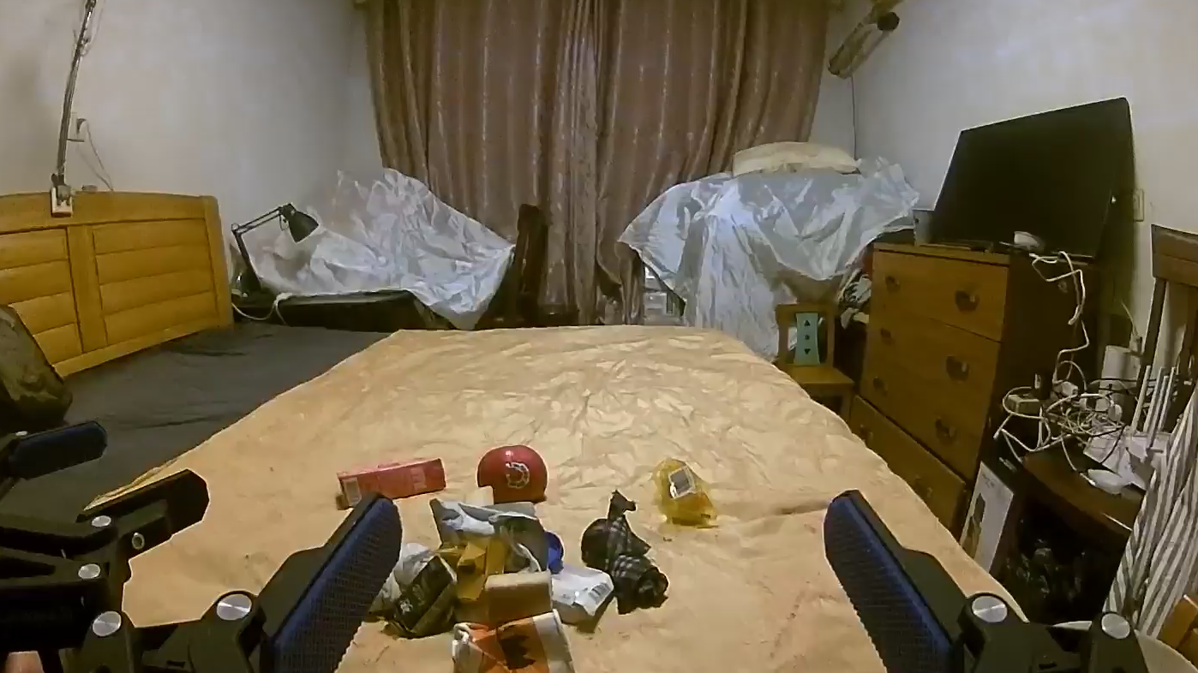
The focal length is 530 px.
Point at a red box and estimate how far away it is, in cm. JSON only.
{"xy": [399, 479], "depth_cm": 58.5}
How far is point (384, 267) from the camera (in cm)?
221.6
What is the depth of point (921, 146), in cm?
200.5
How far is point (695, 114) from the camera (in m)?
2.73
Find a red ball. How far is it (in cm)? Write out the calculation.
Pixel: (514, 471)
Edges: (477, 476), (546, 473)
Apparent size = √((546 - 477)² + (476 - 473)²) = 69 px
True size ≈ 7.9 cm
Distance = focal length · true size / apparent size = 530 · 7.9 / 69 = 60.7 cm
